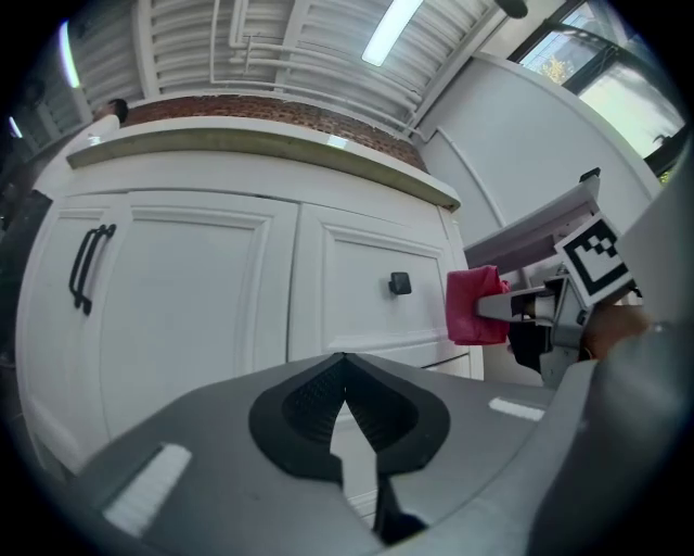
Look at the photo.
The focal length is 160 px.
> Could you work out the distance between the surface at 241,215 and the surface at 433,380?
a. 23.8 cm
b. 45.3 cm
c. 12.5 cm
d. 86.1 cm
a
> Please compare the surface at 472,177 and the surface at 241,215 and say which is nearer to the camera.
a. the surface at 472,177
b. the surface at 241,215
b
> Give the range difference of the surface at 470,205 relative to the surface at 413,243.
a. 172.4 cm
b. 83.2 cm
b
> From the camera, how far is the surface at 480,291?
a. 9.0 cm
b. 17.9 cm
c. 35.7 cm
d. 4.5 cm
b
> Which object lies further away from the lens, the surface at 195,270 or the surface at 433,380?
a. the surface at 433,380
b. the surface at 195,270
b
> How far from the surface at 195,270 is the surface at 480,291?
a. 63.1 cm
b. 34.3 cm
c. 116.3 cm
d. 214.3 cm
b
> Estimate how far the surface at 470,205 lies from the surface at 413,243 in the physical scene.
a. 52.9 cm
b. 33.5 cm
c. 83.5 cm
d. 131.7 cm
d
